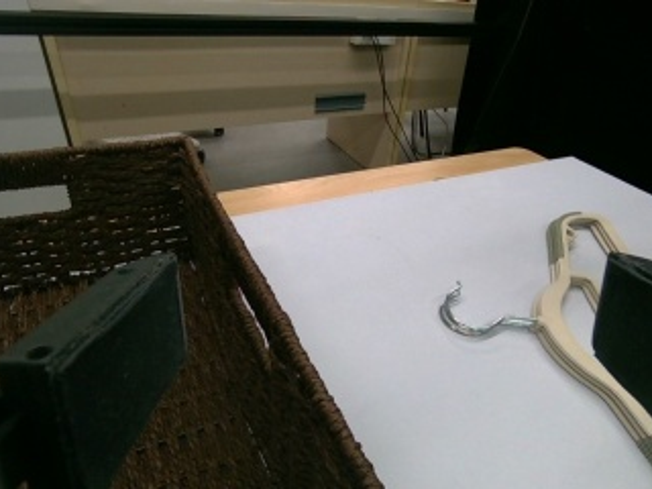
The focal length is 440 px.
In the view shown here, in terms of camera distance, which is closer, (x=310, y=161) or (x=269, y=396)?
(x=269, y=396)

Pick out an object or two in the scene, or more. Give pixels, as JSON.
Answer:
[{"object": "basket wall", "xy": [257, 327]}, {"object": "hanger", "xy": [551, 308]}]

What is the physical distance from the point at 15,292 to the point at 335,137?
1996 millimetres

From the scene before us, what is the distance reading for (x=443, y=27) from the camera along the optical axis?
1.29m

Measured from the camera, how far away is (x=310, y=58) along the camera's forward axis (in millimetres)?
1514

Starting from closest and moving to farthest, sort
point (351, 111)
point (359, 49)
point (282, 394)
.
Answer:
point (282, 394) < point (359, 49) < point (351, 111)

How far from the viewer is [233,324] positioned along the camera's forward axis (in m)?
0.29

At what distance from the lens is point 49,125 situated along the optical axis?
125.9cm

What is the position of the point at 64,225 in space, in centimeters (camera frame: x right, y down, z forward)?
(-20.7, -1.5, 35.6)

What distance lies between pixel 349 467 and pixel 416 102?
179.7cm

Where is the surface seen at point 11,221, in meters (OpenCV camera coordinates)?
(-0.236, -0.018, 0.339)

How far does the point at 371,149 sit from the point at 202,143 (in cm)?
82.7

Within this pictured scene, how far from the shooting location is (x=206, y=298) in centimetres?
36.3

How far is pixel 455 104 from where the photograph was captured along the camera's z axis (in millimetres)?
1865

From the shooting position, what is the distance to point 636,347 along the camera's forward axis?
0.08m

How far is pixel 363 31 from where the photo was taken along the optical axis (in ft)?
3.91

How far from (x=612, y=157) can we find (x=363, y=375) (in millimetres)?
1249

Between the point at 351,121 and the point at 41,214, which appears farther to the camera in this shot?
the point at 351,121
